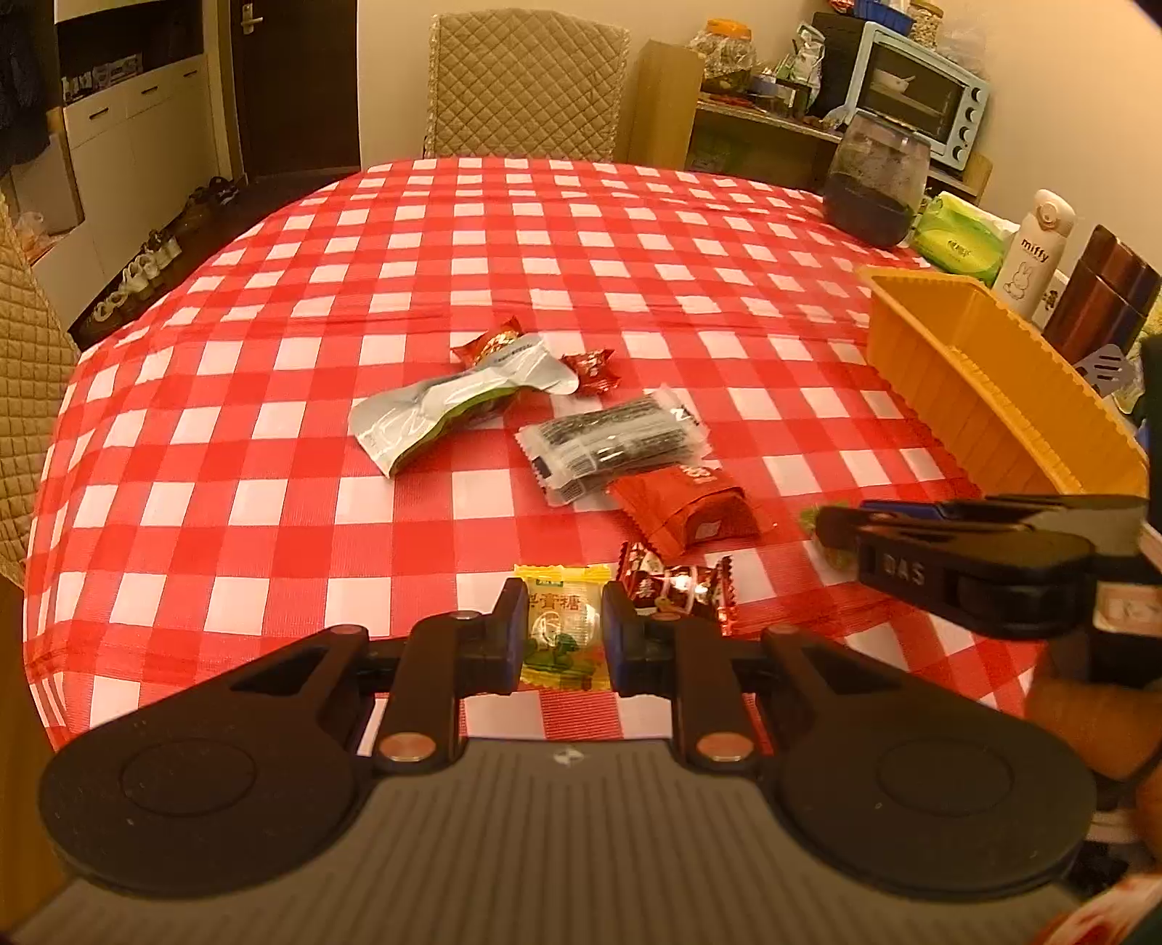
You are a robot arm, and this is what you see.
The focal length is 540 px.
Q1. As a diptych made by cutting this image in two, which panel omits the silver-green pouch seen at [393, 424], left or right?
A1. right

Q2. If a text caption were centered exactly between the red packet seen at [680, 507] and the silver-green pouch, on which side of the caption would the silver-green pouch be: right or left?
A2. left

